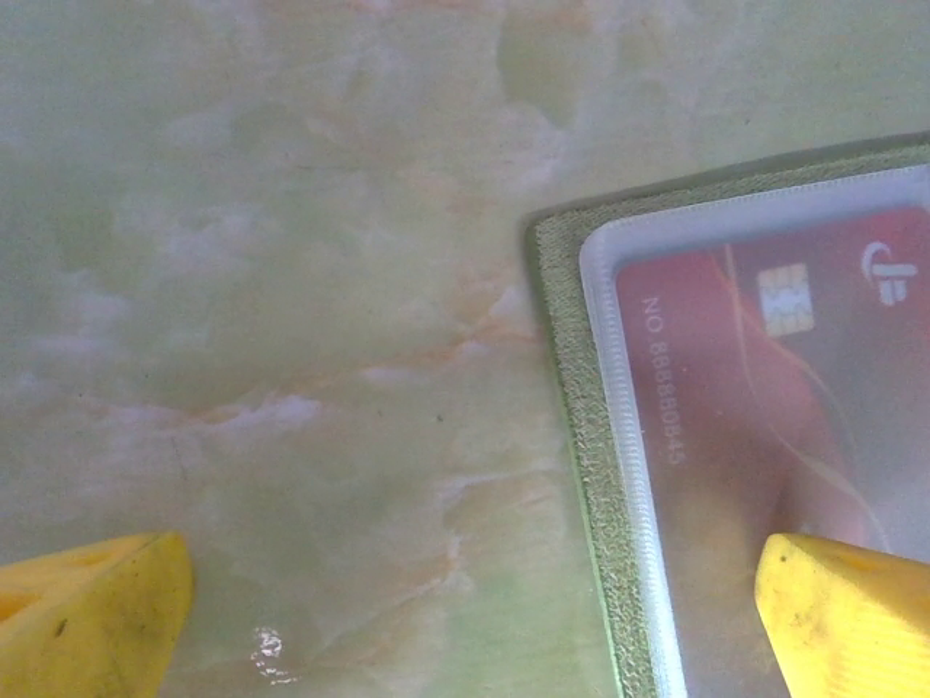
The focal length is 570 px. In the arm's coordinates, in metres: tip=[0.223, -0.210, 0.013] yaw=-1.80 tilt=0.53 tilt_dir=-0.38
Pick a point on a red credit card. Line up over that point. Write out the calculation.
Red credit card: at (728, 393)
Where the gripper would land: (470, 522)
Error right in the picture ≈ 0.045 m
Error up in the picture ≈ 0.022 m
Picture right, in the arm's axes = (cos(yaw), sin(yaw)) = (cos(-1.80), sin(-1.80)) = (-0.227, -0.974)
Picture up, in the arm's axes = (-sin(yaw), cos(yaw)) = (0.974, -0.227)
Move = error right × picture right + error up × picture up = 0.045 × (-0.227, -0.974) + 0.022 × (0.974, -0.227) = (0.011, -0.049) m
Target = tip + move = (0.223, -0.210) + (0.011, -0.049) = (0.234, -0.259) m
Length of the move = √(0.011² + (-0.049)²) = 0.050 m
Lined up to begin with (within 0.02 m)? 0.050 ≥ 0.02, so no
